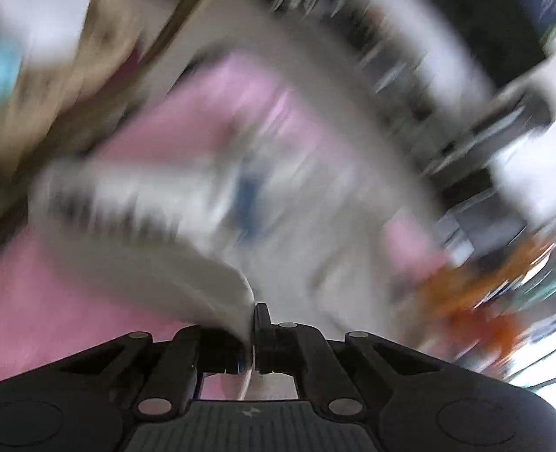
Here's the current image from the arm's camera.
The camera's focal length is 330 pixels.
Please tell me the depth of the pink cover at <22, 311> as seen from the camera. [cm]
=> 17.3cm
How far away does the beige cloth at <44, 101> sit from the point where this was shot? [cm]
=> 19.0cm
How far away does pixel <184, 155> sit from the point where this was shot? [cm]
=> 34.7cm
What depth does the camera see pixel <471, 43> at? [cm]
=> 172.0cm
Let me know the depth of pixel <338, 261>. [cm]
=> 45.9cm
Which is closer to the camera if you compare pixel <14, 163> and pixel <488, 115>?
=> pixel <14, 163>
